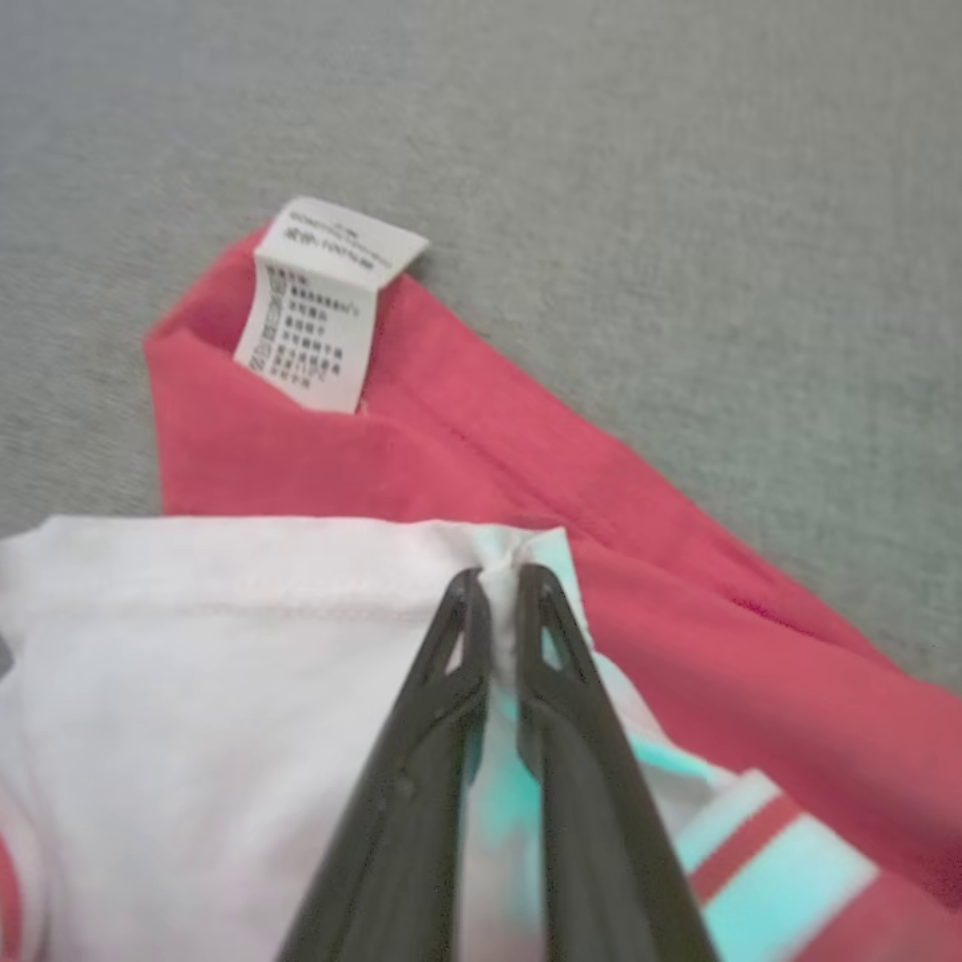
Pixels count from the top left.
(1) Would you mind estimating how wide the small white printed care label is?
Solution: 2.5 centimeters
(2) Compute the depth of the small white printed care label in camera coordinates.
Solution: 12.8 centimeters
